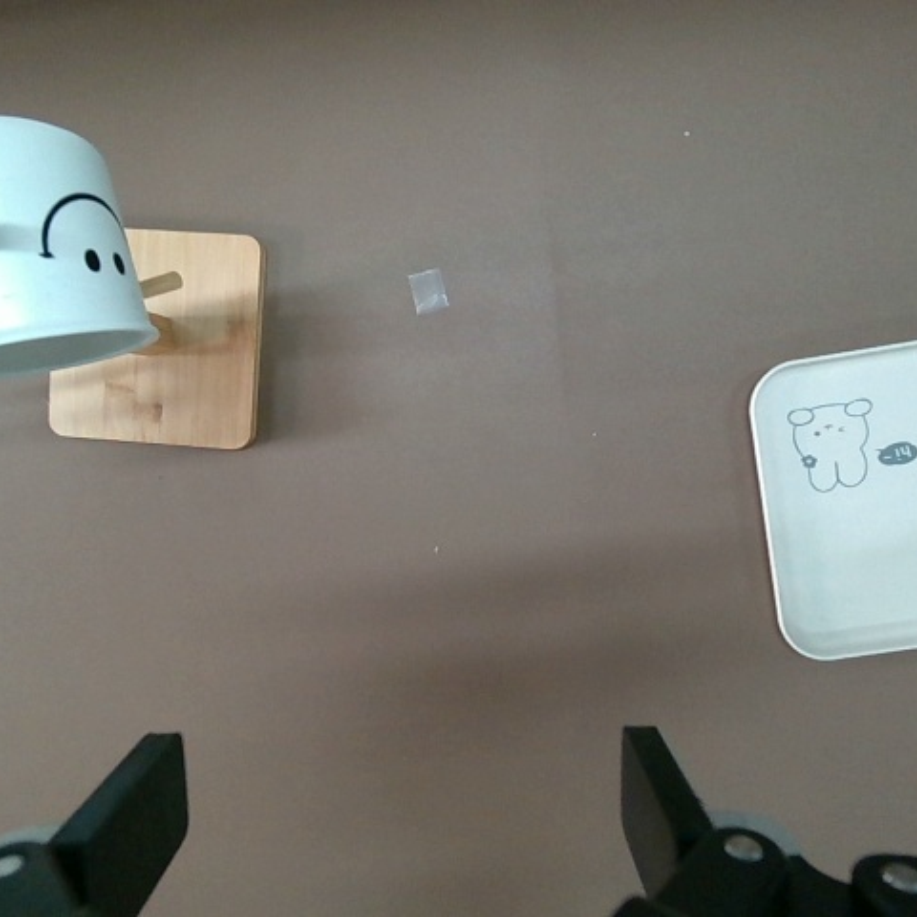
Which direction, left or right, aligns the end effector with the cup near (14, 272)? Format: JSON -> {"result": "left"}
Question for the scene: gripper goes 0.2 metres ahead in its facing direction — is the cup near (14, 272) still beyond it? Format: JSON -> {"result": false}
